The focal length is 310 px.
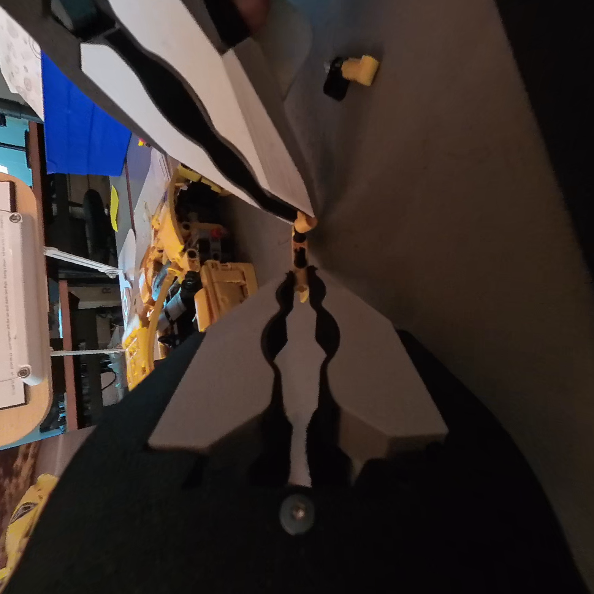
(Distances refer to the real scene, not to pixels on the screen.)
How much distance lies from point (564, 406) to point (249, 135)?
127mm

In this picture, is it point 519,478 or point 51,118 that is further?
point 51,118

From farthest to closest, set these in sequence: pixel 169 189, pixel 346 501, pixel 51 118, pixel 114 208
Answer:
pixel 114 208
pixel 51 118
pixel 169 189
pixel 346 501

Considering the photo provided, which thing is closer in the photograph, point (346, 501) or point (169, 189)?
point (346, 501)

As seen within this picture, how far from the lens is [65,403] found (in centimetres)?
145.1

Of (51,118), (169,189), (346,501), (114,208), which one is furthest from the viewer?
(114,208)

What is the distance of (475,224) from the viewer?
3.84 inches

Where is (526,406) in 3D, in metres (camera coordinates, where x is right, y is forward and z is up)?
(0.069, 0.088, -0.033)

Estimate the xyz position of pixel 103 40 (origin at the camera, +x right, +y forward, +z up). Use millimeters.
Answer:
(-66, 108, 88)

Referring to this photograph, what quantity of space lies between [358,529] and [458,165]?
106 mm

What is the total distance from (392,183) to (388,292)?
0.04 m

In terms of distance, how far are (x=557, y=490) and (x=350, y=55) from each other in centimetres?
17.6

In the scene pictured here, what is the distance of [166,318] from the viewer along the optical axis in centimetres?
23.1

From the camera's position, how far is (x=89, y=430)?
0.42 metres

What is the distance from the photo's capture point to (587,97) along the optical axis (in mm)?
65

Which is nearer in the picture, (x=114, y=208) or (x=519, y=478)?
(x=519, y=478)

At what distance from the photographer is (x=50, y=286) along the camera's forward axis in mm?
1537

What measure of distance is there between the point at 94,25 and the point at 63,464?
1.545 feet

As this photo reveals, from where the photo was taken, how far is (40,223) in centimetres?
41.8

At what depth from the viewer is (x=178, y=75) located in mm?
102

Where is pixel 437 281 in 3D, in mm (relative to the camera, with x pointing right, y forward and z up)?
(51, 108, 5)

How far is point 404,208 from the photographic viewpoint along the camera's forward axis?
4.64 inches

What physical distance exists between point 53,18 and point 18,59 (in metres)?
0.54
